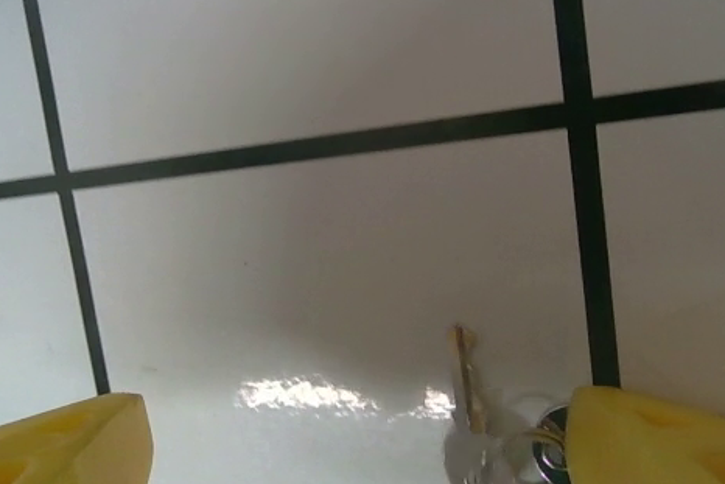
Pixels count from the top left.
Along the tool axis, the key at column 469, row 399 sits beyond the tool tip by 0.008 m.
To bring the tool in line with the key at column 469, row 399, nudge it right.
